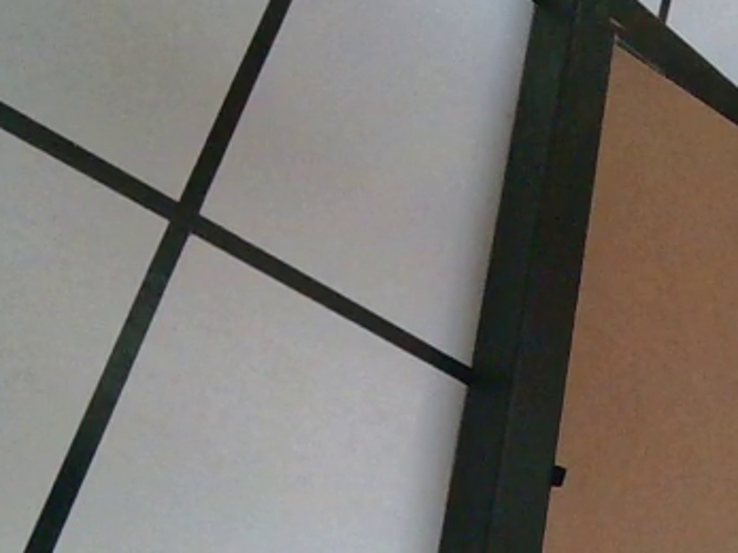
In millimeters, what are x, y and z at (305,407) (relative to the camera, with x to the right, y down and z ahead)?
(-12, 25, 159)

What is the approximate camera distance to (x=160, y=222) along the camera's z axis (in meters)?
0.15

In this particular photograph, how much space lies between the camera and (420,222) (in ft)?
0.60

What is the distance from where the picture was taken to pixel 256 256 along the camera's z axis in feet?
0.53

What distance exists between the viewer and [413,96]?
18.9cm

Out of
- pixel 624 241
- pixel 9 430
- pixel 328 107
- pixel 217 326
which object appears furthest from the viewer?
pixel 624 241

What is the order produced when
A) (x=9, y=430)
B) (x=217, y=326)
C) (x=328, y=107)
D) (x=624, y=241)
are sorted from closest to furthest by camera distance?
(x=9, y=430) → (x=217, y=326) → (x=328, y=107) → (x=624, y=241)

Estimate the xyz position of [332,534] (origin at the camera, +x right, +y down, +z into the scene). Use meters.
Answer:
(-0.007, 0.049, 0.156)

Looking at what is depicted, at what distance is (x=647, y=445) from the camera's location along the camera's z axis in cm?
19.0

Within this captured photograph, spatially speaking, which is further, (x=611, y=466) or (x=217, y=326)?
(x=611, y=466)

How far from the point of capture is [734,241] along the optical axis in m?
0.22

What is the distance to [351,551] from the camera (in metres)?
0.16

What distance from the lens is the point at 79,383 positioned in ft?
0.46

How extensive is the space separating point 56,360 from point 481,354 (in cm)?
8.6

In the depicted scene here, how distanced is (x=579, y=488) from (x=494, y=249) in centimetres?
5.7

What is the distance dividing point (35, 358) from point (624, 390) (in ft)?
0.41

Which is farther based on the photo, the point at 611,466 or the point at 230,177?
the point at 611,466

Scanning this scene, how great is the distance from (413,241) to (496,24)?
6.3cm

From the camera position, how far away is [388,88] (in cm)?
18.5

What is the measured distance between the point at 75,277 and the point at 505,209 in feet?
0.31

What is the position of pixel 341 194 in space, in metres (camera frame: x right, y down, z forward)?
(-0.005, -0.016, 0.174)

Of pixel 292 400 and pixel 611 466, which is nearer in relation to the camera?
pixel 292 400

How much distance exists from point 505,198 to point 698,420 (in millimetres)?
73
